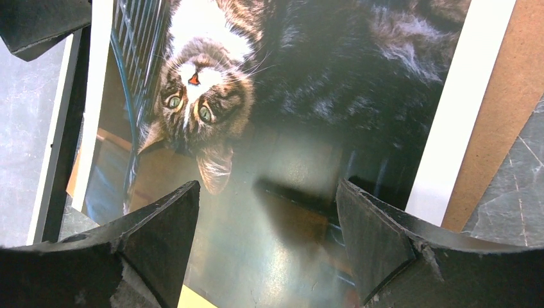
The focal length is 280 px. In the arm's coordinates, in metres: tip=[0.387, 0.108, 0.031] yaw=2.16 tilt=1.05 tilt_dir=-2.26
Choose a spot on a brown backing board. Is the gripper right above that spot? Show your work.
Brown backing board: at (506, 115)
Going straight down, the gripper lands at: (284, 185)
Error right in the image ≈ 0.109 m
Error up in the image ≈ 0.032 m
Image right, in the arm's axes = (cos(yaw), sin(yaw)) = (cos(2.16), sin(2.16)) = (-0.556, 0.831)
Image up, in the arm's axes = (-sin(yaw), cos(yaw)) = (-0.831, -0.556)
Move = error right × image right + error up × image up = 0.109 × (-0.556, 0.831) + 0.032 × (-0.831, -0.556) = (-0.087, 0.073) m
Target = tip + move = (0.387, 0.108) + (-0.087, 0.073) = (0.300, 0.181) m
Length of the move = √((-0.087)² + 0.073²) = 0.114 m
Lined up (within 0.02 m)? 0.114 ≥ 0.02, so no
